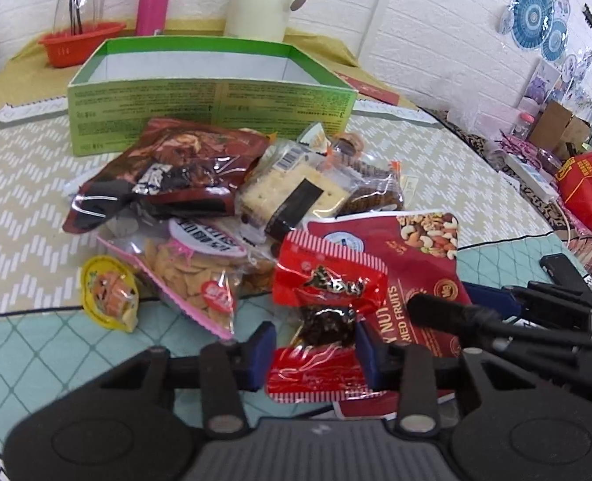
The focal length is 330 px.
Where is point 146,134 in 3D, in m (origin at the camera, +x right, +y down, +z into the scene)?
(-0.122, -0.086, 0.237)

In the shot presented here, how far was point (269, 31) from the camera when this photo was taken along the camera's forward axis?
57.4 centimetres

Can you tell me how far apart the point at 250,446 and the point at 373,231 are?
170 mm

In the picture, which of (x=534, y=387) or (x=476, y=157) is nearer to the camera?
(x=534, y=387)

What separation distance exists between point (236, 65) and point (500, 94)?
1.148 meters

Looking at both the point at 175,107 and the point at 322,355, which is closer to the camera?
the point at 322,355

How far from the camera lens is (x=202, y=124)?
0.847 feet

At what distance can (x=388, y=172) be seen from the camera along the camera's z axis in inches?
9.82

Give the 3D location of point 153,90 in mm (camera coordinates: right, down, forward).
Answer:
(-122, -125, 236)

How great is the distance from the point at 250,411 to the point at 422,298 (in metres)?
0.109

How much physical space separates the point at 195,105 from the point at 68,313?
0.651ft

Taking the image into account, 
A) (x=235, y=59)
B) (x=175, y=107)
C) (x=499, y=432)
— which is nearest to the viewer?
(x=499, y=432)

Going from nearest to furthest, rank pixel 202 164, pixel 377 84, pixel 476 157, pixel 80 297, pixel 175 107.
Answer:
pixel 80 297
pixel 202 164
pixel 175 107
pixel 476 157
pixel 377 84

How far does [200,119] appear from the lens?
0.274 m

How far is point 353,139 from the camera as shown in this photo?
0.322 metres

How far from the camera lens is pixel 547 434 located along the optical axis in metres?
0.042

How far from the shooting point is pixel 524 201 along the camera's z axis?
403mm

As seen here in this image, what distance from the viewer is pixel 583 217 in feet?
2.261

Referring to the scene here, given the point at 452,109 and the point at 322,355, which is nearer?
the point at 322,355

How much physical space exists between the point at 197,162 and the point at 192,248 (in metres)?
0.079

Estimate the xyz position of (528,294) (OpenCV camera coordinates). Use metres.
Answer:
(0.152, 0.035, 0.173)

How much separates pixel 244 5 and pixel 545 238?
674 mm

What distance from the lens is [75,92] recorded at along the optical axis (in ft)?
0.671
